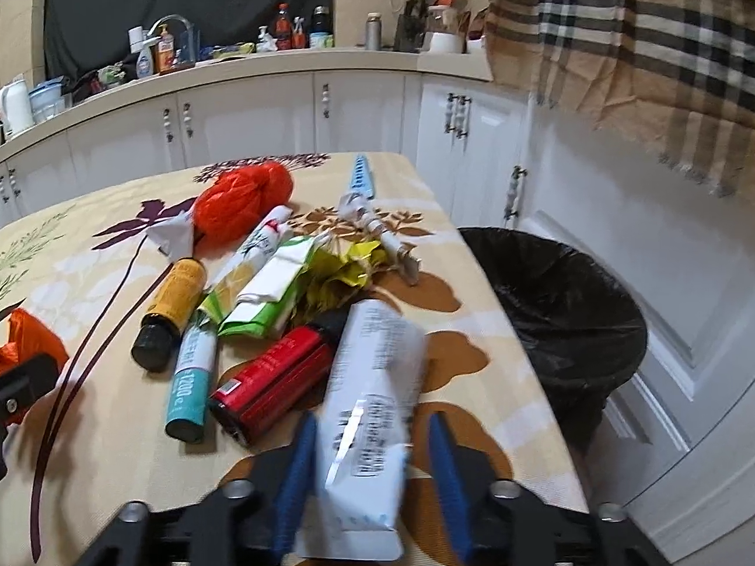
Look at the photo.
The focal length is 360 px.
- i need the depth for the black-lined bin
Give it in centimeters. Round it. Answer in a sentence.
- That's 44 cm.
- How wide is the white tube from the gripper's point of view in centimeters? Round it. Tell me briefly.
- 3 cm or so.
